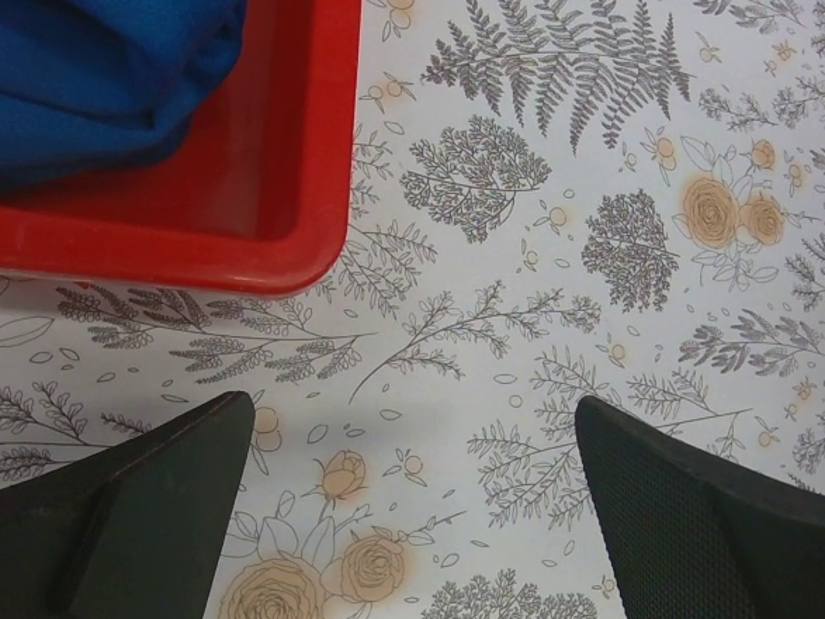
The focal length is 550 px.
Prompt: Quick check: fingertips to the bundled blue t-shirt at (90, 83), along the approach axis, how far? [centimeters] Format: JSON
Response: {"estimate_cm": 6.2}

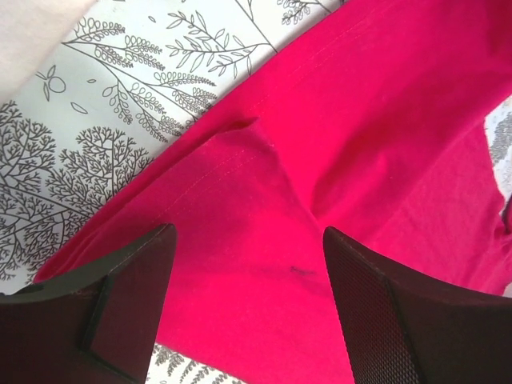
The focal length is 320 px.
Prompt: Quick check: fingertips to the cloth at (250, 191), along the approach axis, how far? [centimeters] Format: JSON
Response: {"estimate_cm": 3.1}

